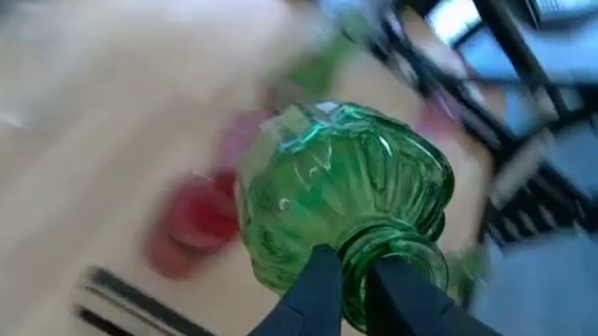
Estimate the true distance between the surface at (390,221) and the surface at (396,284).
About 1.4 in.
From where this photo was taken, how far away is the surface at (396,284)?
About 3.2 in.
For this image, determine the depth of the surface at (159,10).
About 24.6 in.
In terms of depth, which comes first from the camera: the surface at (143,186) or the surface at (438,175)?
The surface at (438,175).
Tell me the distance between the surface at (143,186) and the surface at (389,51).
About 19.6 in.
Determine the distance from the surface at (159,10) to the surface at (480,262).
About 21.2 in.
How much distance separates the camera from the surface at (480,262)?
About 21.2 in.
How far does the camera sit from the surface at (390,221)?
About 4.5 in.
